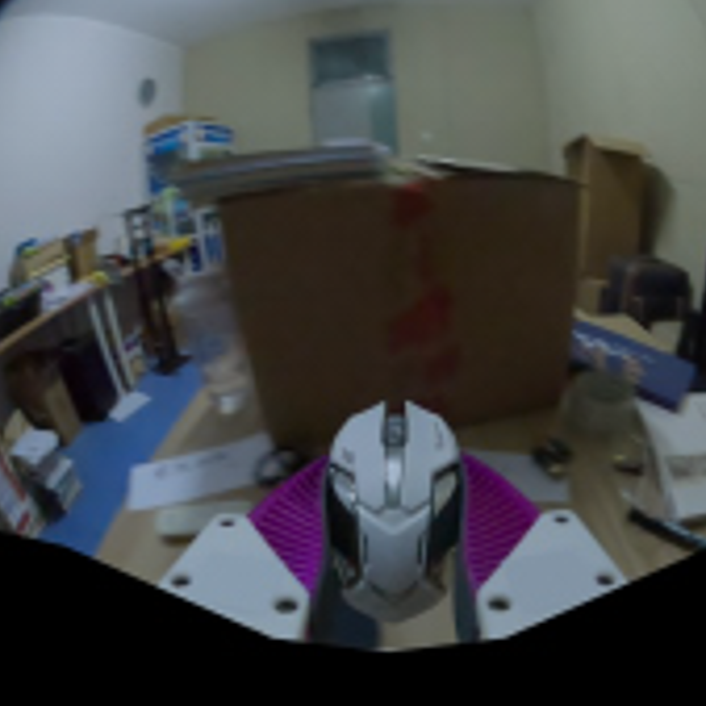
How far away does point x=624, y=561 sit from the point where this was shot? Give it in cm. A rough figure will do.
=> about 22 cm
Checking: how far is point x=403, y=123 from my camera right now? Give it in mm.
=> about 3144 mm
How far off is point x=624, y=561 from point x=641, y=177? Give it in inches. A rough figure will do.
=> about 85 in
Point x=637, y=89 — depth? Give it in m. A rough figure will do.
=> about 1.26 m
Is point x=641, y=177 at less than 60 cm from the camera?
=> no
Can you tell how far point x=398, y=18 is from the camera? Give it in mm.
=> about 2588 mm
